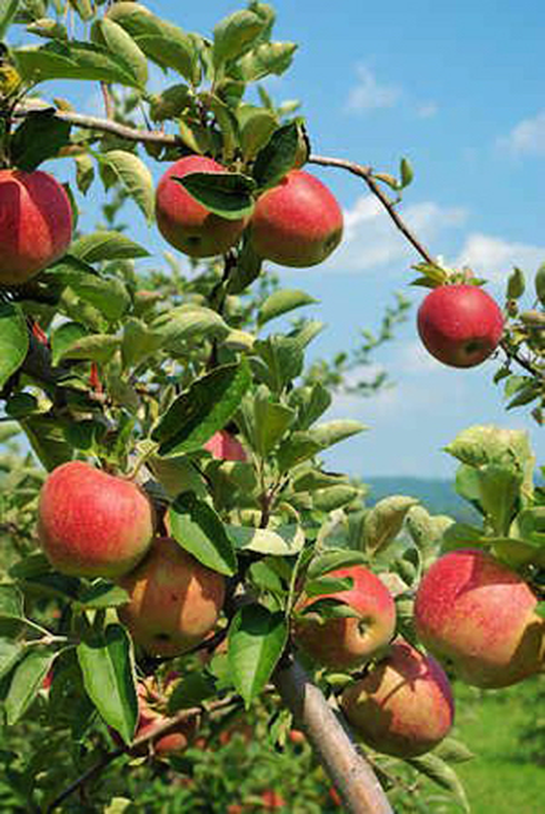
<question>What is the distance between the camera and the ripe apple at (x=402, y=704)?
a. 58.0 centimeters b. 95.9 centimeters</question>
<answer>b</answer>
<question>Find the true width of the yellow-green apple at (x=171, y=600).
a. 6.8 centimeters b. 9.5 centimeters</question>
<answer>a</answer>
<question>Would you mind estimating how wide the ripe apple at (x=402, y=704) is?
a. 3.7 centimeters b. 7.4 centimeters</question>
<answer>b</answer>
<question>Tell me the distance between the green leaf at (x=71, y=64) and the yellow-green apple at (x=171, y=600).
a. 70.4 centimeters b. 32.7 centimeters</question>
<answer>b</answer>
